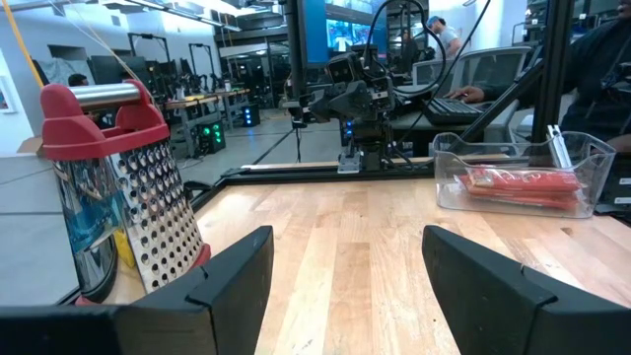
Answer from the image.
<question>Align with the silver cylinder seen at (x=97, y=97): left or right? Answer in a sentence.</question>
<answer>The lateral correction needed for the silver cylinder seen at (x=97, y=97) is to the left.</answer>
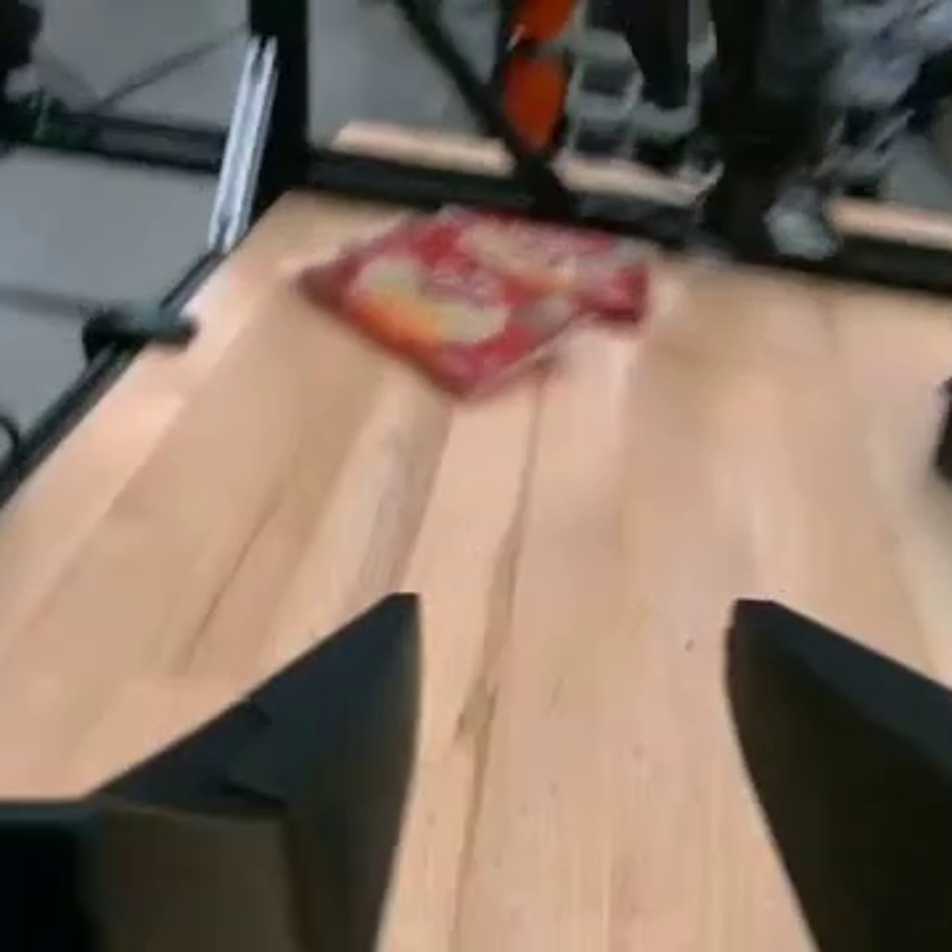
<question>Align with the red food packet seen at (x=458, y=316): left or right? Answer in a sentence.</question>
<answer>The lateral correction needed for the red food packet seen at (x=458, y=316) is to the left.</answer>
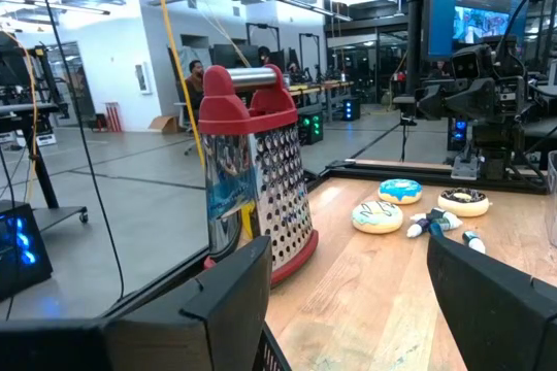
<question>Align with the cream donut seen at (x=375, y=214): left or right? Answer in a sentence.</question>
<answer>The lateral correction needed for the cream donut seen at (x=375, y=214) is to the right.</answer>
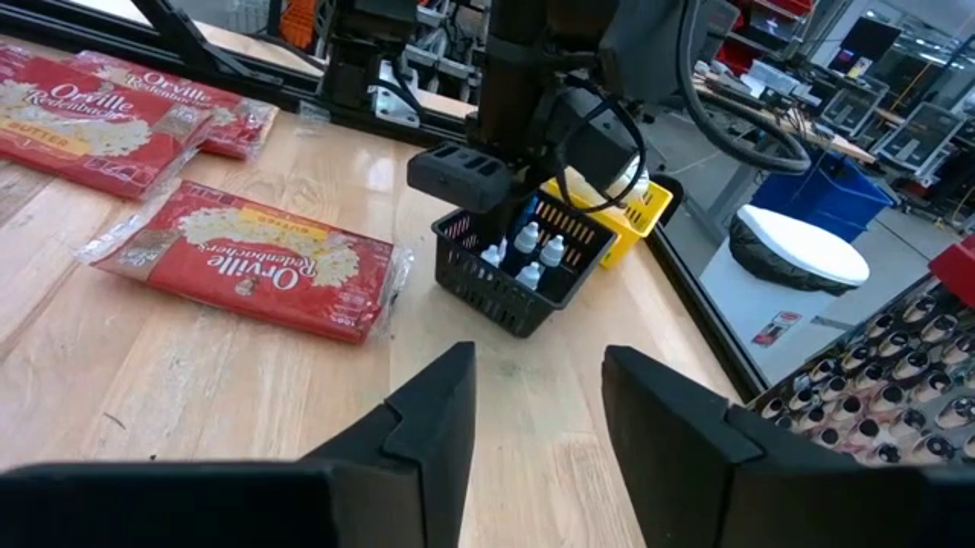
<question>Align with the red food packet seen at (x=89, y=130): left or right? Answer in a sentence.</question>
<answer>The lateral correction needed for the red food packet seen at (x=89, y=130) is to the left.</answer>
